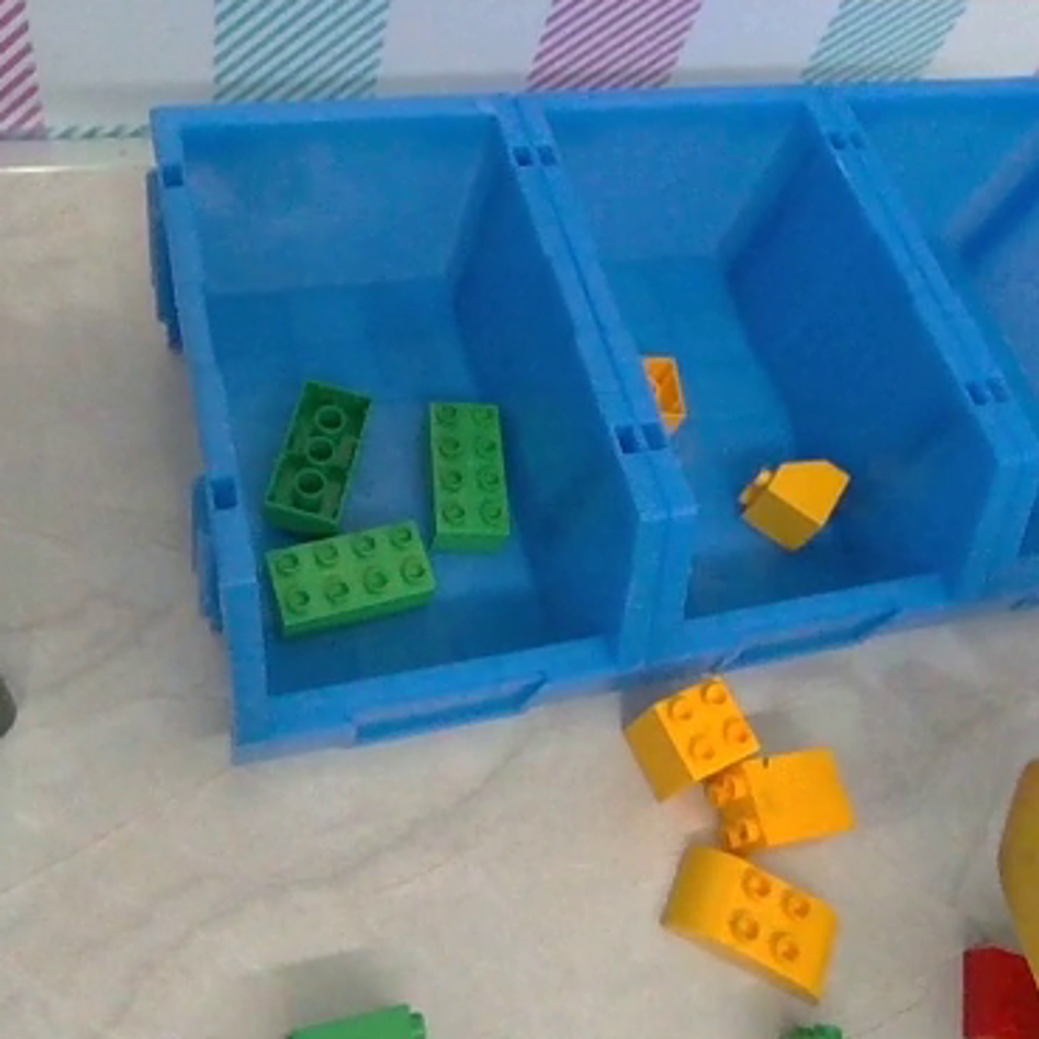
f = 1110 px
A tray lid slides in from the camera's right side. Which is hidden first: the yellow lego @ (730,908) or the green lego @ (468,480)? Return JSON. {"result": "the yellow lego"}
If you traced a finger across the picture starting from its right side, would it hit the green lego @ (468,480) after the yellow lego @ (730,908)? Return JSON. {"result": "yes"}
